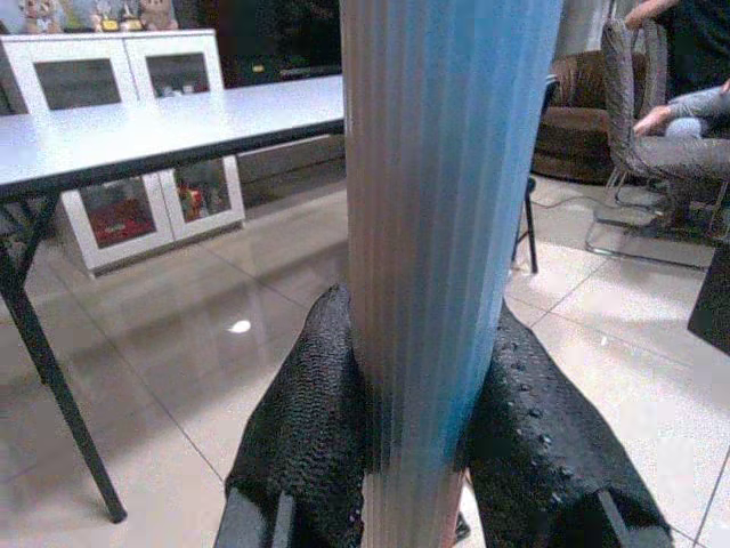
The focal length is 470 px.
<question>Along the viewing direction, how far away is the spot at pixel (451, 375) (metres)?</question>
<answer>0.063 metres, roughly.</answer>
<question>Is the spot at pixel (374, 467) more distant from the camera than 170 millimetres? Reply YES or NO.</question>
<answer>NO</answer>
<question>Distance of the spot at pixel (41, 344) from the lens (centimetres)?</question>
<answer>That's 69.3 centimetres.</answer>
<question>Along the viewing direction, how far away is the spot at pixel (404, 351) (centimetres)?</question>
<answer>6.3 centimetres or so.</answer>
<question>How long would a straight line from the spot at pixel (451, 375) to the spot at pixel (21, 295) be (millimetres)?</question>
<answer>About 788 millimetres, straight-line.</answer>
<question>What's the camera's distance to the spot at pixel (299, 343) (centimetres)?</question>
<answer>Approximately 7.8 centimetres.</answer>
